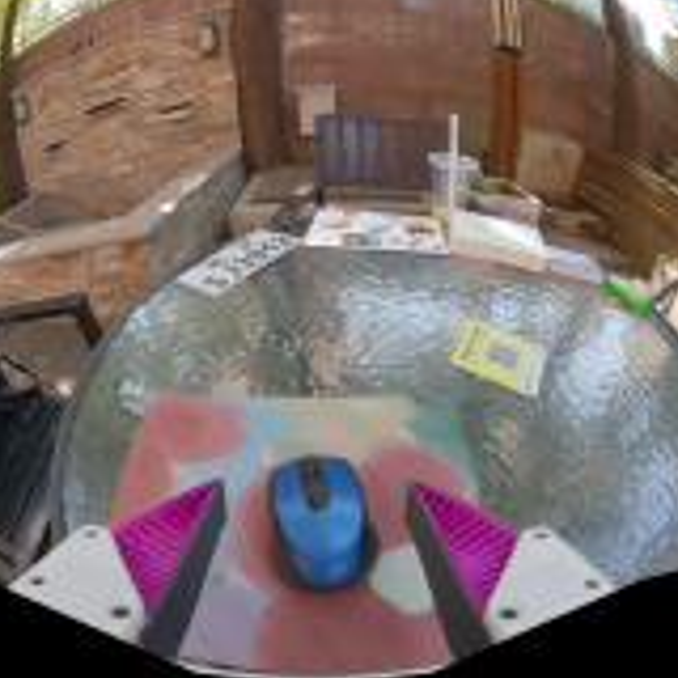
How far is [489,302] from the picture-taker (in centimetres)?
41.1

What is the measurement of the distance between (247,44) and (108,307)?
7.338 feet

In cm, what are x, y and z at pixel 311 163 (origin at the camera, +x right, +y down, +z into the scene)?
(-22.5, -157.7, 305.5)

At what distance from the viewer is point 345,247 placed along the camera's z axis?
51.3 centimetres

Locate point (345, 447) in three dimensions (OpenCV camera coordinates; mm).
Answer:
(5, 77, 258)

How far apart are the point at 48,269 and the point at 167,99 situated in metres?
1.963

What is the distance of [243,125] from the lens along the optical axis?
2582 millimetres

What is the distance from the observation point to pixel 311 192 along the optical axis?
110.1cm

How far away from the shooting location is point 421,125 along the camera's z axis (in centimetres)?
105.7

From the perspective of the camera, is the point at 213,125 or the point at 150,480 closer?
the point at 150,480

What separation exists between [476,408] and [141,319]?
0.361 meters

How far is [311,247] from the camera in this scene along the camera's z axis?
515 mm

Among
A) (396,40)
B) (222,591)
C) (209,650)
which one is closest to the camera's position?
(209,650)

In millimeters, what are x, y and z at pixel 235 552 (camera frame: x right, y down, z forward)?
(-61, 129, 191)

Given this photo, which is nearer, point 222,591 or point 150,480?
point 222,591

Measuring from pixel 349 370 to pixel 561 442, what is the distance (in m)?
0.196

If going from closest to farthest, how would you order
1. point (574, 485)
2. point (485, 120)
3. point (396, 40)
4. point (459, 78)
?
1. point (574, 485)
2. point (396, 40)
3. point (459, 78)
4. point (485, 120)

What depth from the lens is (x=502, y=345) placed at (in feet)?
1.153

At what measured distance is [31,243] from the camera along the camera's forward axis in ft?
4.806

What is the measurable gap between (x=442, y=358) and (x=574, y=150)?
3674mm

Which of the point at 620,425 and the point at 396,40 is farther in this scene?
the point at 396,40

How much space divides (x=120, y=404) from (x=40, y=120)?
4.041 meters

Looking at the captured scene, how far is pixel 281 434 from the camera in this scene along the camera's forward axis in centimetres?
26.5
